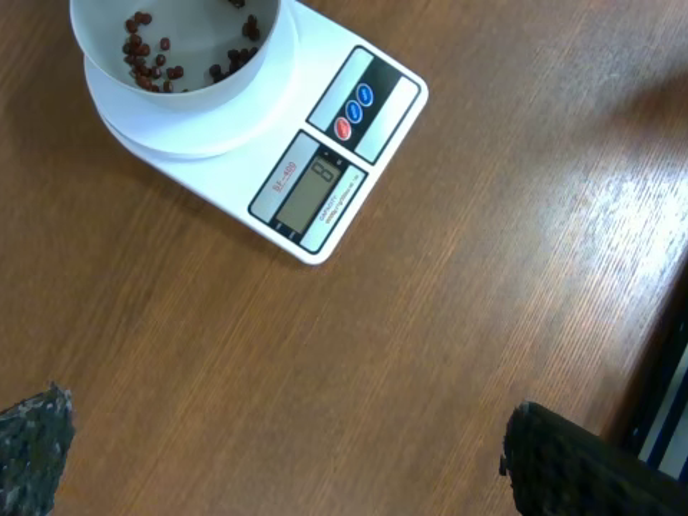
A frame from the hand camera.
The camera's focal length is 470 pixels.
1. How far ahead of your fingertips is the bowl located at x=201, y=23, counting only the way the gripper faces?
Approximately 27.1 cm
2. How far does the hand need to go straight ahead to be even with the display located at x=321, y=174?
Approximately 23.6 cm
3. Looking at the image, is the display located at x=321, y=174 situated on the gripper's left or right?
Right
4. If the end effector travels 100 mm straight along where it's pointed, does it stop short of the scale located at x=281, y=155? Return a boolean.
True
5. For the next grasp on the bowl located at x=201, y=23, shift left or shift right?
Left
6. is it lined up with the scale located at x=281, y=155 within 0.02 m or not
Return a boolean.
True
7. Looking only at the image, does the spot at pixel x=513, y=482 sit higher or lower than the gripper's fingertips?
Lower
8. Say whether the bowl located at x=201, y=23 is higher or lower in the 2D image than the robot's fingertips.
Higher
